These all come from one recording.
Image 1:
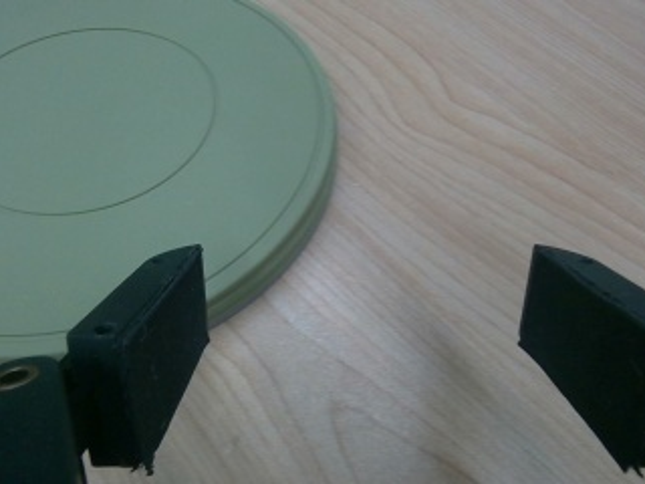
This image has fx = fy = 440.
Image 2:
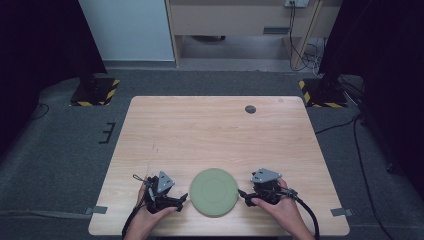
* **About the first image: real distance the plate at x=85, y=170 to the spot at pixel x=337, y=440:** 0.108 meters
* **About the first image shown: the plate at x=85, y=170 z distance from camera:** 0.134 meters
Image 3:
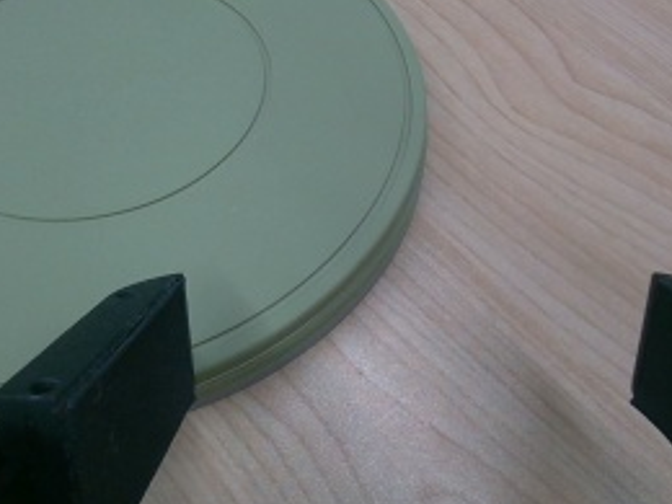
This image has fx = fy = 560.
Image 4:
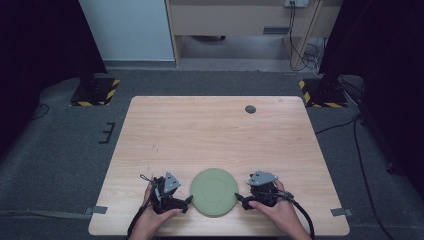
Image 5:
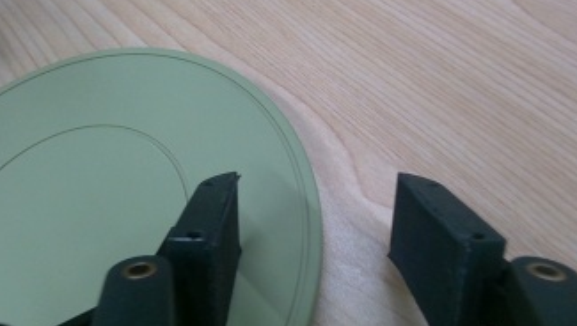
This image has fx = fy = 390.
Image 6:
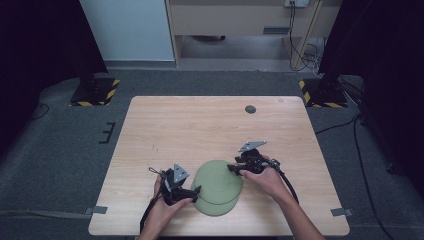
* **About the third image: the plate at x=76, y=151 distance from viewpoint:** 0.131 meters
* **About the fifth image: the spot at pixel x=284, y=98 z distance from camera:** 0.153 meters
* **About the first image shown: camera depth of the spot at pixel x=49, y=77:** 0.145 meters
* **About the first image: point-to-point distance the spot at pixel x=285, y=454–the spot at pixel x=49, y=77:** 0.140 meters
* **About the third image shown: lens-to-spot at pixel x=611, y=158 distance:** 0.152 meters
